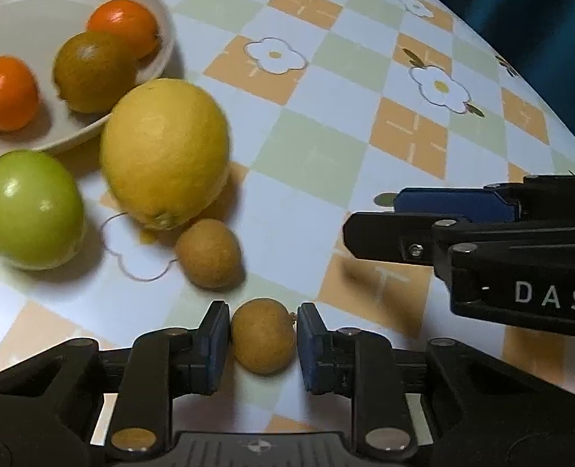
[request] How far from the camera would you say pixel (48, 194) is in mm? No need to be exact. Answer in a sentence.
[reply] That's 144 mm.
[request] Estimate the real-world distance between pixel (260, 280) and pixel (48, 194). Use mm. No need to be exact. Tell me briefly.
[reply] 99 mm
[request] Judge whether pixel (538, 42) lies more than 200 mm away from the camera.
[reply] yes
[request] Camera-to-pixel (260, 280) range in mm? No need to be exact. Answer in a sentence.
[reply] I'd say 195 mm.
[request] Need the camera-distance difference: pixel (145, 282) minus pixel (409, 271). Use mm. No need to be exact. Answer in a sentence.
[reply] Depth difference is -44 mm.
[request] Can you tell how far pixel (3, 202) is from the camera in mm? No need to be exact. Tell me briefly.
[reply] 134 mm or so.
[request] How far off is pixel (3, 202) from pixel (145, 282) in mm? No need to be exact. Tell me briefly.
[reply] About 70 mm, straight-line.
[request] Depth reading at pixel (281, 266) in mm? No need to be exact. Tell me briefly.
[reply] About 202 mm.
